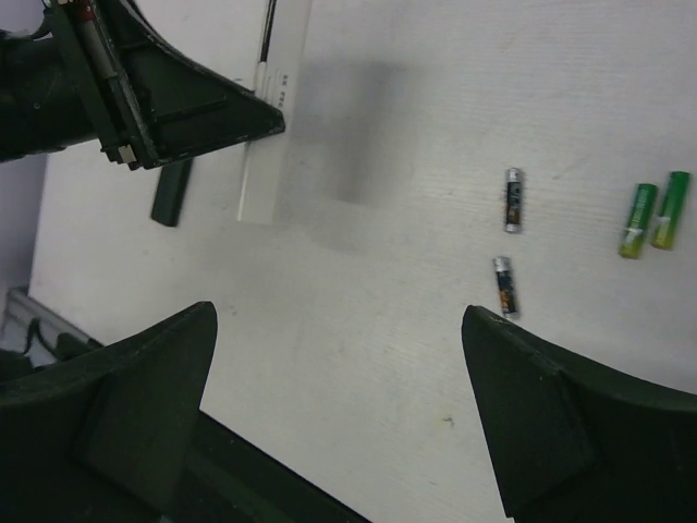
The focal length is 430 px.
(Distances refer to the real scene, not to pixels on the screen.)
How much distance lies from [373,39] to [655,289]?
276 millimetres

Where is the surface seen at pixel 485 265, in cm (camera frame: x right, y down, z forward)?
(9.7, 0.4, 30.0)

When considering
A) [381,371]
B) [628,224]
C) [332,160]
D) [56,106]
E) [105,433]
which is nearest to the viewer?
[105,433]

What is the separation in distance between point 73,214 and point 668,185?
0.683m

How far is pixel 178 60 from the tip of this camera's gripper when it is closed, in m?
0.178

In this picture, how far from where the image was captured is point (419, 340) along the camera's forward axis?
1.064 ft

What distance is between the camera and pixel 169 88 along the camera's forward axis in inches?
9.30

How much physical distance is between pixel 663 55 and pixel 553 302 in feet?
0.520

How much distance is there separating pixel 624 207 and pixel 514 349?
0.676ft

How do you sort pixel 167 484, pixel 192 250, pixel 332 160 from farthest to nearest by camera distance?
pixel 192 250 → pixel 332 160 → pixel 167 484

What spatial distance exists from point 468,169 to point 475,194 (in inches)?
0.76

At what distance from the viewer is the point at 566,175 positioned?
0.274 m

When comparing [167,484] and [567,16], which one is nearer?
[167,484]

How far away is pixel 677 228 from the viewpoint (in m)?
0.242

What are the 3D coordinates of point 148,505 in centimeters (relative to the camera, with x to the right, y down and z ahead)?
(-4.6, 5.7, 9.8)

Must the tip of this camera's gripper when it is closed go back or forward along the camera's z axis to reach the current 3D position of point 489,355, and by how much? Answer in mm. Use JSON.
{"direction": "back", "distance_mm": 28}

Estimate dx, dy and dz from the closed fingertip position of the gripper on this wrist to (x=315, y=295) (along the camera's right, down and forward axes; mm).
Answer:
(-24, 13, 228)

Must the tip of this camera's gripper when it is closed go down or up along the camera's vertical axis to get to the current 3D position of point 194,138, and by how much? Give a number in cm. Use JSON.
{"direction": "up", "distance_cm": 9.0}

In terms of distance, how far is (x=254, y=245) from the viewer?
1.373 ft

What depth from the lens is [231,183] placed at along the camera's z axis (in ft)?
1.436

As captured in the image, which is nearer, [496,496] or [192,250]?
[496,496]

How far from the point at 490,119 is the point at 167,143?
215 mm

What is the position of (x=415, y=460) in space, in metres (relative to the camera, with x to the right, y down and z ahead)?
(0.052, 0.152, 0.323)

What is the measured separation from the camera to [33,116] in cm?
22.8

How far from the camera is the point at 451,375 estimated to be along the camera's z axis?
0.311 meters

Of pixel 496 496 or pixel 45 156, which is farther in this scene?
pixel 45 156

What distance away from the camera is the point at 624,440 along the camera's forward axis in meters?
0.064
